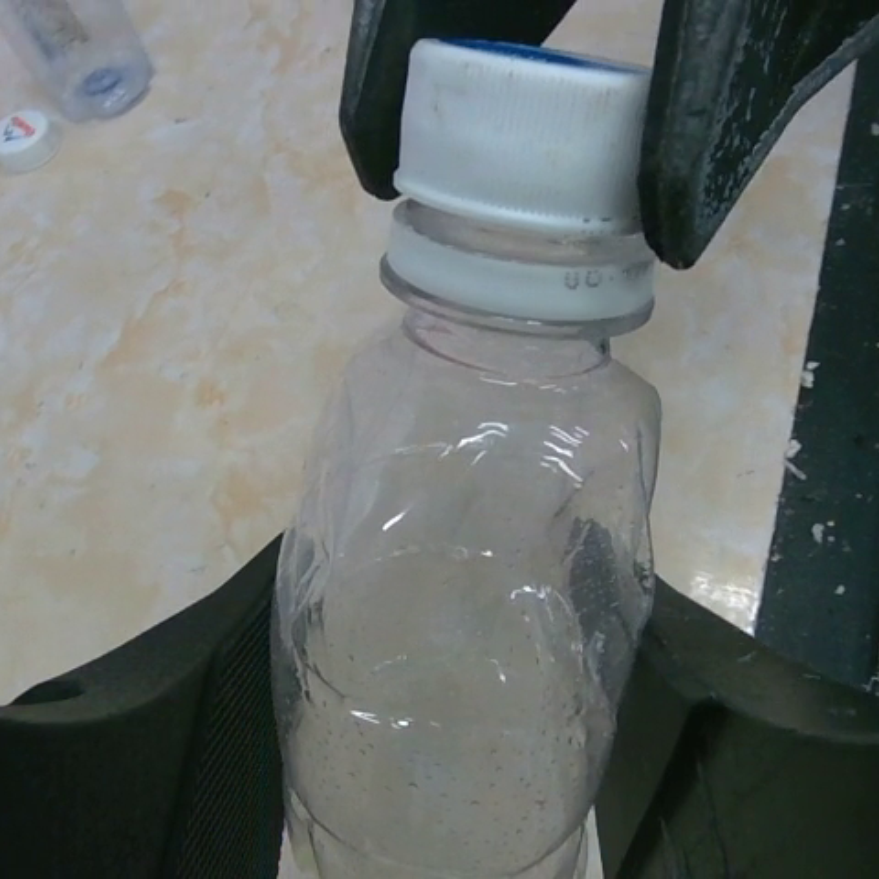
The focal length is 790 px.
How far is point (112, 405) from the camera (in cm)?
31.1
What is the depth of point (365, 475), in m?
0.092
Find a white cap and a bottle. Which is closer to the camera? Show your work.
White cap: pixel (24, 136), depth ≈ 38.5 cm
Bottle: pixel (467, 572), depth ≈ 8.8 cm
Compare the depths: 8.8 < 38.5
Answer: bottle
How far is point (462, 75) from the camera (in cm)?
7.8
